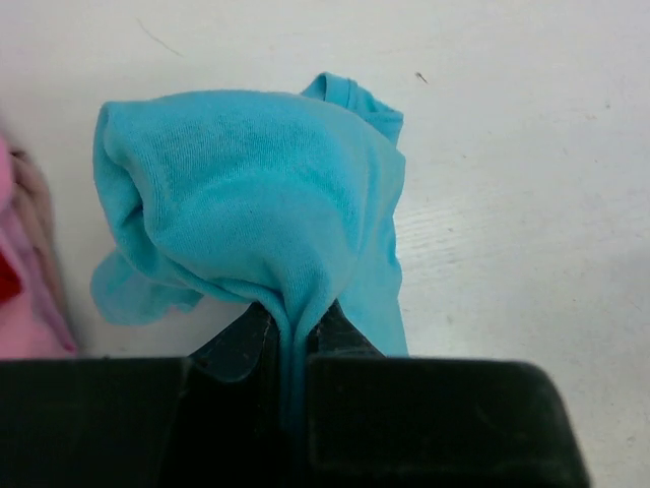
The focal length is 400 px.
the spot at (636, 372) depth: 30.0 centimetres
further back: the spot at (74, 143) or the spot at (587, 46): The spot at (587, 46)
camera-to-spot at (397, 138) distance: 29.2 centimetres
